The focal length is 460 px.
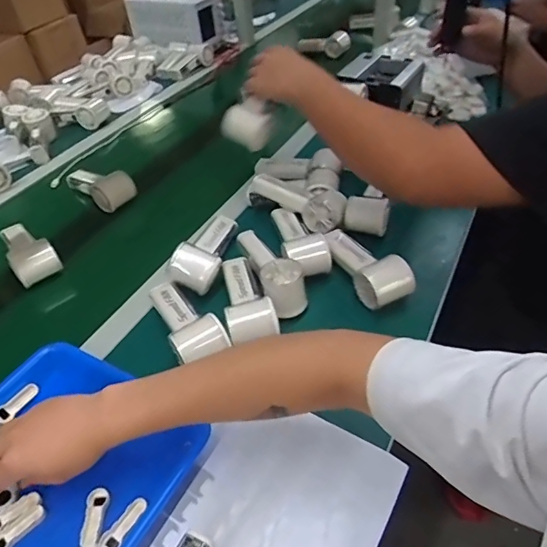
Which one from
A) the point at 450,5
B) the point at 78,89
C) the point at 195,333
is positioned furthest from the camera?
the point at 78,89

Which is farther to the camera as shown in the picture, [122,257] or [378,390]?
[122,257]

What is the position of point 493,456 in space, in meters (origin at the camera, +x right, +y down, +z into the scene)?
(0.130, 0.108, 0.269)

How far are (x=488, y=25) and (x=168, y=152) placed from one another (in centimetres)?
112.6

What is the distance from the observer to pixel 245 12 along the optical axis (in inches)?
52.21

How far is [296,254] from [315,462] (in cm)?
26.0

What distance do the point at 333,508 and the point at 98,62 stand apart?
127.4cm

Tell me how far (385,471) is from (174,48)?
127.4 centimetres

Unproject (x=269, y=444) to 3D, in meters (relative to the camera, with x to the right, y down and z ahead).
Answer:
(-0.004, 0.174, 0.463)

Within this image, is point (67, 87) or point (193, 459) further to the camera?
point (67, 87)

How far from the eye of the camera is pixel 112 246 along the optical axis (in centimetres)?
83.0

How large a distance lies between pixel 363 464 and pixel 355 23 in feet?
4.35

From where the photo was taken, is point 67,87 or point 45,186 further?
point 67,87

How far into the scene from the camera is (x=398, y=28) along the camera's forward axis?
1.25 meters

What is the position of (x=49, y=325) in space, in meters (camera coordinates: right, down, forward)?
(-0.342, 0.080, 0.698)

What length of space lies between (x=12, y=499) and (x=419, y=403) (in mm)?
394

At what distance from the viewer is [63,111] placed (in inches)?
43.15

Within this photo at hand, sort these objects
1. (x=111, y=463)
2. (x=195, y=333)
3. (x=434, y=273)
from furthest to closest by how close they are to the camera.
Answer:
(x=434, y=273) > (x=195, y=333) > (x=111, y=463)

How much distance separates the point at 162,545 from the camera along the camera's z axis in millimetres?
410

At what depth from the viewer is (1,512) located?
1.409 ft

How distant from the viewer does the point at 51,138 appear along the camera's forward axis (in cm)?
102.5

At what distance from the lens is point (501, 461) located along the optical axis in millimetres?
266

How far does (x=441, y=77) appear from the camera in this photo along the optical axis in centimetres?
104.2
